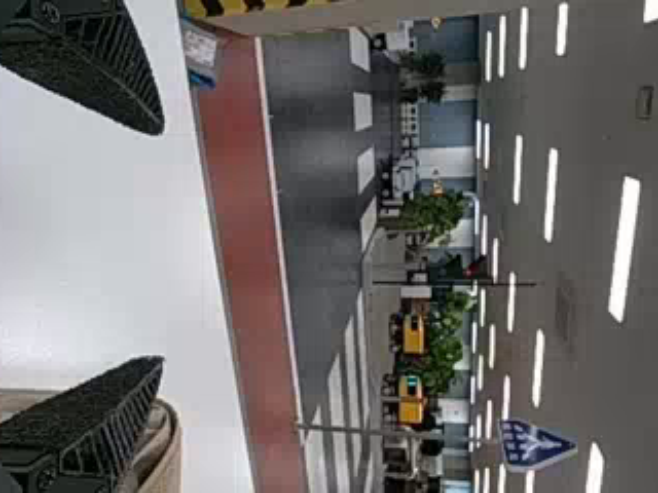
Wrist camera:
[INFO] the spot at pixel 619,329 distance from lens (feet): 12.6
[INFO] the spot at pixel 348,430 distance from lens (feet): 11.0
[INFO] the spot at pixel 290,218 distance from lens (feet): 11.8
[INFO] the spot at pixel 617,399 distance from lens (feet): 12.7
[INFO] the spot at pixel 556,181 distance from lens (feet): 19.1
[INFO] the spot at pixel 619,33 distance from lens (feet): 12.4
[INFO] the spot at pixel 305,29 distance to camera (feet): 8.2
